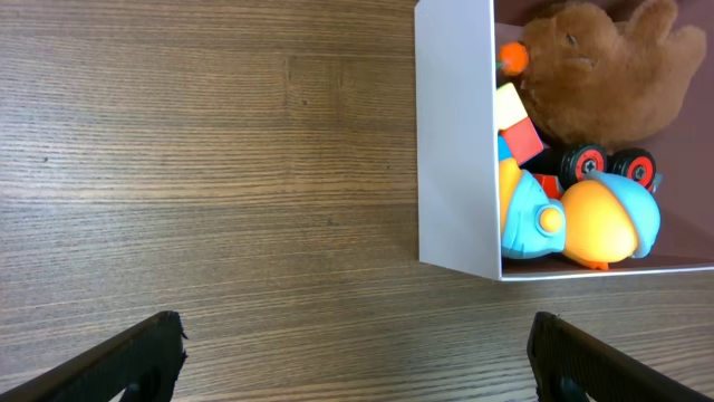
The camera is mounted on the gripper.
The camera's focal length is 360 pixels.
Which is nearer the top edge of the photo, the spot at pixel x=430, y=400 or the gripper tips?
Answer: The gripper tips are nearer the top of the photo than the spot at pixel x=430, y=400.
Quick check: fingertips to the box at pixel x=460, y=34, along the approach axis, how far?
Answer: About 156 millimeters, forward only.
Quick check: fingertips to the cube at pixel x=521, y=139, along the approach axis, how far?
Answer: About 153 millimeters, forward only.
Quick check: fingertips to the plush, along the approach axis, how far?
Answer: About 169 millimeters, forward only.
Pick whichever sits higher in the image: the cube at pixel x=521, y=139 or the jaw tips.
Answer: In the image, the cube at pixel x=521, y=139 appears higher than the jaw tips.
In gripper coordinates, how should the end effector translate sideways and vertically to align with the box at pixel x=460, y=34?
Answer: The gripper should go 59 millimeters to the right and 68 millimeters up.
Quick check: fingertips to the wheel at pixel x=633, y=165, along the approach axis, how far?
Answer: About 149 millimeters, forward only.
